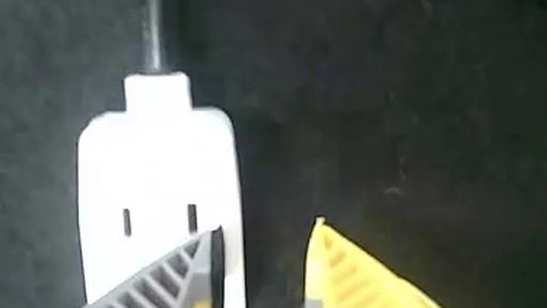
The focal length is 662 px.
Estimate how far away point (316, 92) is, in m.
0.13
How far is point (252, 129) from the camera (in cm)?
12.8
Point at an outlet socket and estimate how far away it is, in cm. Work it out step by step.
Pixel: (153, 174)
Edges: (80, 226), (241, 218)
Span in the image = √((241 − 80)² + (226 − 218)²) = 161 px
True span ≈ 3.0 cm
Depth = focal length × true span / span in the image = 662 × 3.0 / 161 = 12.3 cm
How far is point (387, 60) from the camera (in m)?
0.12
